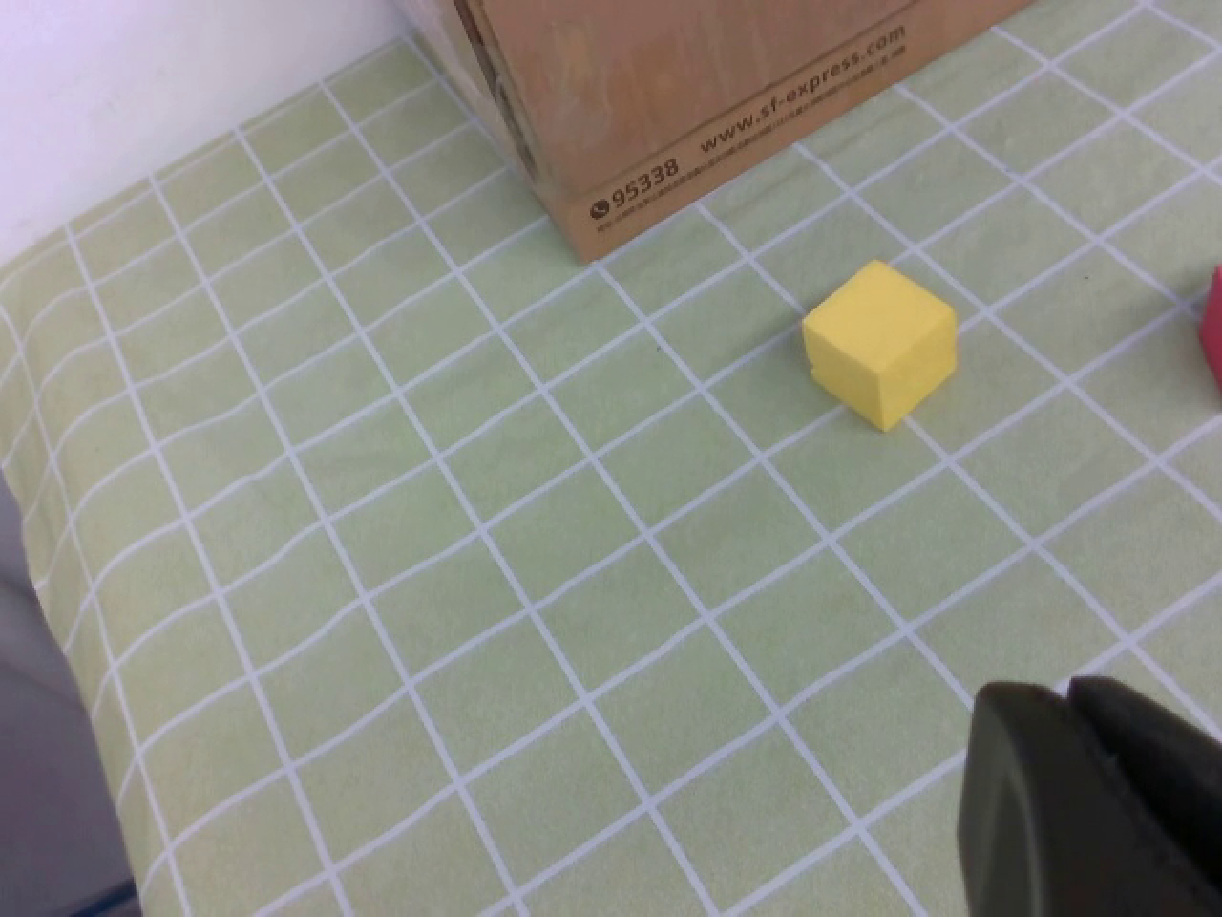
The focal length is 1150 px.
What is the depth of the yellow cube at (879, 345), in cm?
39.2
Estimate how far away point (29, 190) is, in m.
0.570
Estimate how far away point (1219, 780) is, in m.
0.089
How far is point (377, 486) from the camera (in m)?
0.445
